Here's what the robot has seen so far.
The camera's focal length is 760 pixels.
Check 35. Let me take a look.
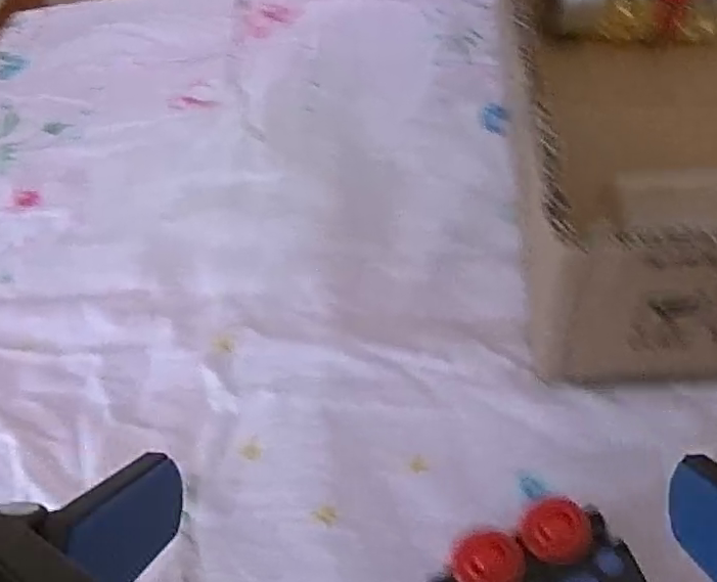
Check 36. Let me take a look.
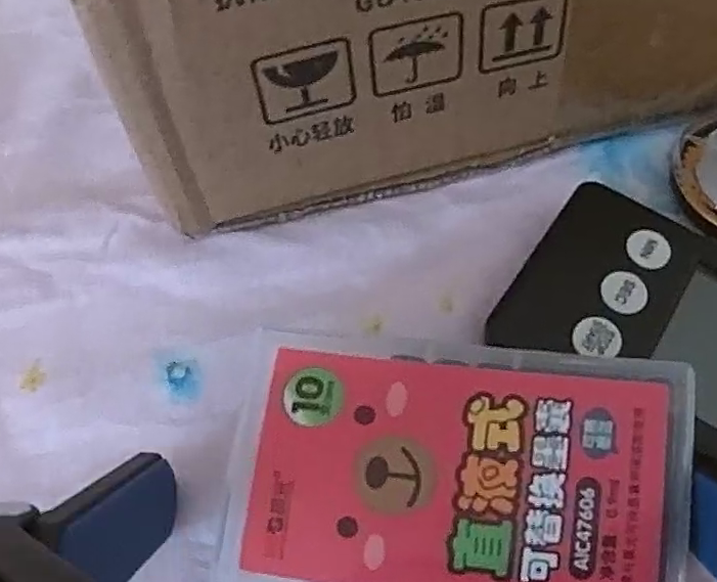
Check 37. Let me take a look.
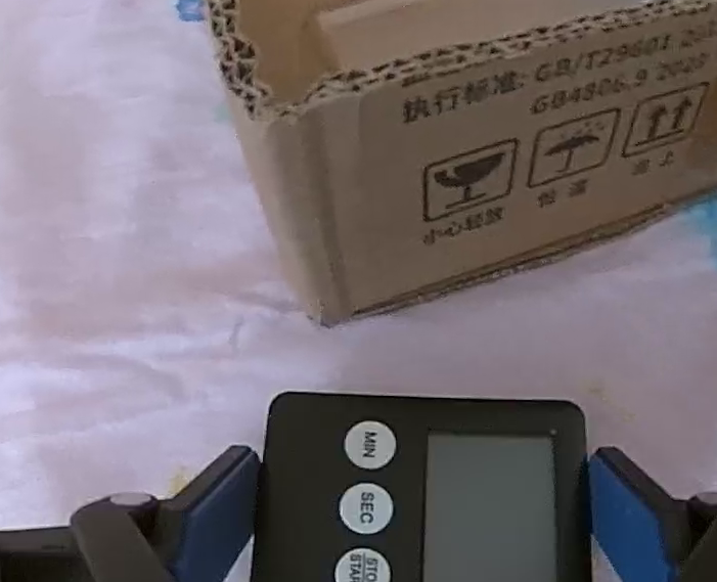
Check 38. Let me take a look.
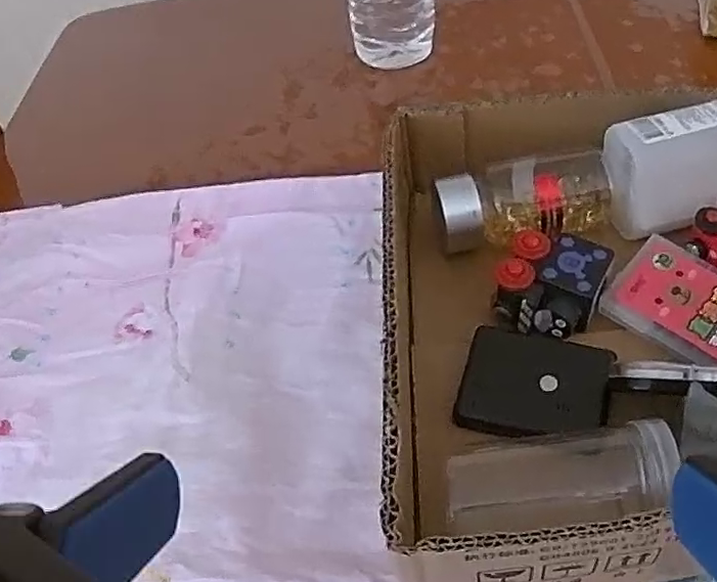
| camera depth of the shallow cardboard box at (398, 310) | 32.0 centimetres |
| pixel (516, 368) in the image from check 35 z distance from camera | 25.7 centimetres |
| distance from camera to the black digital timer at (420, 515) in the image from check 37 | 14.3 centimetres |
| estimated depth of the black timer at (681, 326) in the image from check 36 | 15.6 centimetres |
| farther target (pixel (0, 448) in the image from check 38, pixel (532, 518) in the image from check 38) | Pixel (0, 448) in the image from check 38 |
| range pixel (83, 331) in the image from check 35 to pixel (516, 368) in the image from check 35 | 16.2 centimetres |
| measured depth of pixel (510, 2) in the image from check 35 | 27.7 centimetres |
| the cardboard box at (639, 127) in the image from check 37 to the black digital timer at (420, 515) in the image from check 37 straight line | 9.3 centimetres |
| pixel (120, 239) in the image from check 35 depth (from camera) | 30.7 centimetres |
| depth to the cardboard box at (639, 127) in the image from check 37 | 15.4 centimetres |
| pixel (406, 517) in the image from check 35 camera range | 22.9 centimetres |
